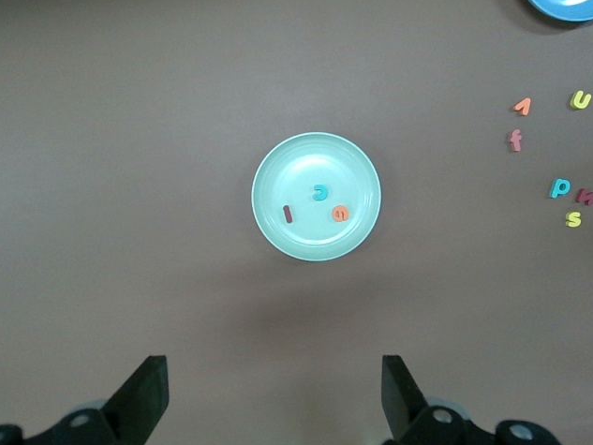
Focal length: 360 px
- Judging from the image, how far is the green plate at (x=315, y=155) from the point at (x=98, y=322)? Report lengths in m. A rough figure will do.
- It comes to 0.46 m.
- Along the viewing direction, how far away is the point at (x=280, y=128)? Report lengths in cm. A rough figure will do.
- 56 cm, roughly.
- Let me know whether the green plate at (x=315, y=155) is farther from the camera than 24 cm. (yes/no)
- Yes
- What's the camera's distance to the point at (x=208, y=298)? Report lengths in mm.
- About 602 mm.
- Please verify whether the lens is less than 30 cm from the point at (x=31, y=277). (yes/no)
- No
